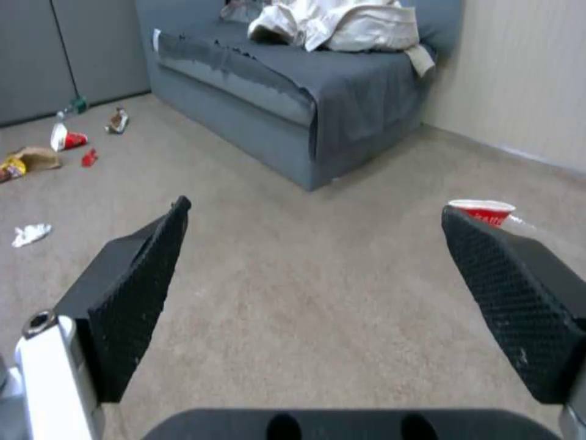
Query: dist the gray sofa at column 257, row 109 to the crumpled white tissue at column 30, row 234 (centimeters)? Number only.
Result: 72.7
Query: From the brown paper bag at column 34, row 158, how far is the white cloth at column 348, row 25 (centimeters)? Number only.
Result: 122.7
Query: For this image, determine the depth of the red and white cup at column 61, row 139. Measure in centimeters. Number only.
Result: 123.2
